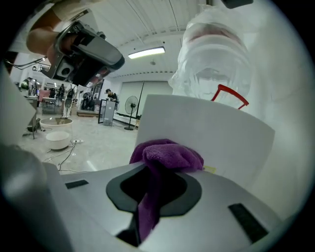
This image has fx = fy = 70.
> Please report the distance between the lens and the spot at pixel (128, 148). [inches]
About 60.5 inches from the camera.
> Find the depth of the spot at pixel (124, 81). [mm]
Somewhere near 4242 millimeters.
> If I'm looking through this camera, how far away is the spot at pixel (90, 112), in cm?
About 372.9 centimeters.
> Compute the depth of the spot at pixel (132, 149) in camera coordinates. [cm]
The spot at pixel (132, 149) sits about 155.2 centimeters away.
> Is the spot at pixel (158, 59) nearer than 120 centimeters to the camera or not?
No.
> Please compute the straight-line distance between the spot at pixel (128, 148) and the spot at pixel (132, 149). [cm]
That's roughly 9.0 centimeters.
